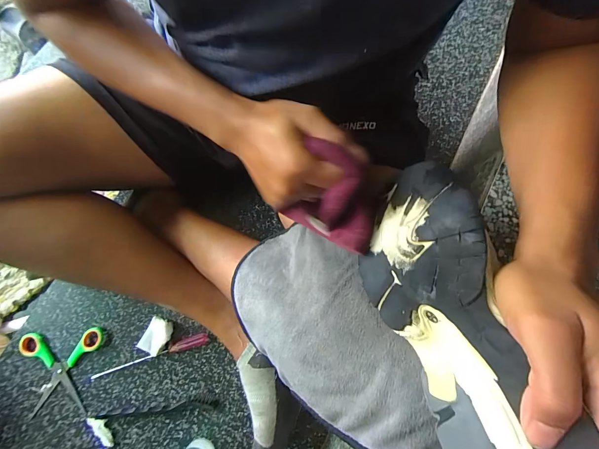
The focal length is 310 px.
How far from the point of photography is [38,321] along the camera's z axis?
494 mm

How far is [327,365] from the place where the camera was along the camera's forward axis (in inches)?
10.37

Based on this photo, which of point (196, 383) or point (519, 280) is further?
point (196, 383)

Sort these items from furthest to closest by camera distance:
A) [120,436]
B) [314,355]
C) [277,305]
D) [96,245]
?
[120,436] → [96,245] → [277,305] → [314,355]

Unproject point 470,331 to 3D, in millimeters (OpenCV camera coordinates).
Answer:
(108, 67, 196)

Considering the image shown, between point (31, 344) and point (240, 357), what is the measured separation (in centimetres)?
34.0

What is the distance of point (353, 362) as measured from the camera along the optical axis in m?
0.250

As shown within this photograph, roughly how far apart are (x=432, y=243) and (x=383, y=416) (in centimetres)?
13.5

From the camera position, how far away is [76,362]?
0.482 metres

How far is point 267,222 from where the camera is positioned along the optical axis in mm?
543

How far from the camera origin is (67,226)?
1.269 feet

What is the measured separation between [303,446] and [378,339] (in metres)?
0.326

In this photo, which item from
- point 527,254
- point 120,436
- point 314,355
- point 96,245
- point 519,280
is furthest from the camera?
point 120,436

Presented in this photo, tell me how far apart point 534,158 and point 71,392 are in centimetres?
65.5

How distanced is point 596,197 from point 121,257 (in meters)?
0.481

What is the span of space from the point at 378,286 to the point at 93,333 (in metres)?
0.467

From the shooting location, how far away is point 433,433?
0.734ft

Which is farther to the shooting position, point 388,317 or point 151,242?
point 151,242

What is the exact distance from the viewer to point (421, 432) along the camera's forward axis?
224 millimetres

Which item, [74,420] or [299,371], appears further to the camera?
[74,420]

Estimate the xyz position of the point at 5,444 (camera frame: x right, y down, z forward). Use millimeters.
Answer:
(-426, 319, 452)

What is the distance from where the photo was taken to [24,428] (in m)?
0.458

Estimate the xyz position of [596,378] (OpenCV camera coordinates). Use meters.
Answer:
(0.145, 0.075, 0.152)
